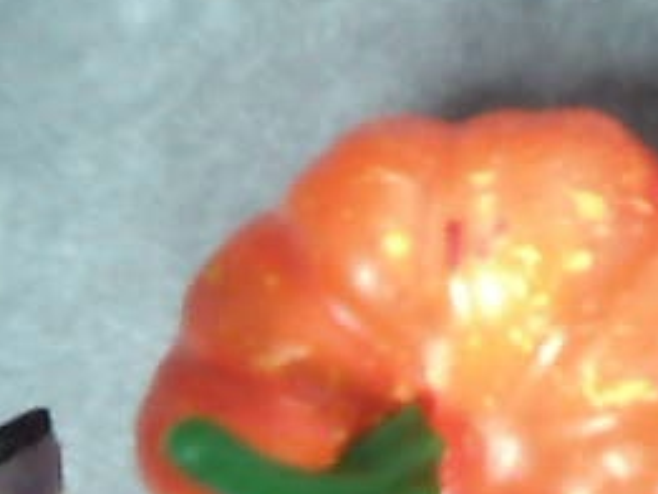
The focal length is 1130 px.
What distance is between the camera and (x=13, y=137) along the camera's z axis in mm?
187

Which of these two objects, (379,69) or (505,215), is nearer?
(505,215)

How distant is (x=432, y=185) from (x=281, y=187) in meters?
0.060

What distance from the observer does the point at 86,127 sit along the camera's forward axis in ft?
0.605

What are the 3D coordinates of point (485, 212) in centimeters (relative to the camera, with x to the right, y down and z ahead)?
(1.6, -0.4, 11.8)

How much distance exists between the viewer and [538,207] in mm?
118

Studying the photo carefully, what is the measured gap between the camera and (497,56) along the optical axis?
171mm

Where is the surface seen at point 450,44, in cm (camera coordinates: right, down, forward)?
(1.8, -3.1, 17.3)

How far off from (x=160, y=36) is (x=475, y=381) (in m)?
0.090

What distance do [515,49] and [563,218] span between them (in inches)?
2.37

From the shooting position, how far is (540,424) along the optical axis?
0.115m

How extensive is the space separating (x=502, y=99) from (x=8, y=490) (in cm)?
9.1

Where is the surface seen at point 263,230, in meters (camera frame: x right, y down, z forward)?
(-0.007, -0.002, 0.131)

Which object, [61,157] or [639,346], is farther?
[61,157]

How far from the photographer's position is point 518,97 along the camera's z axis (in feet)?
0.561

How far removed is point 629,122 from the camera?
0.551 ft

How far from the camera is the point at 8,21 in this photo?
0.609 ft

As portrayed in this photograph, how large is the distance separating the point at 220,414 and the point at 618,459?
41mm

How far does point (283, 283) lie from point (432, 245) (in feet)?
0.055

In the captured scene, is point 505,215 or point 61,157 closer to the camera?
point 505,215

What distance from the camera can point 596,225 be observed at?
0.117 meters
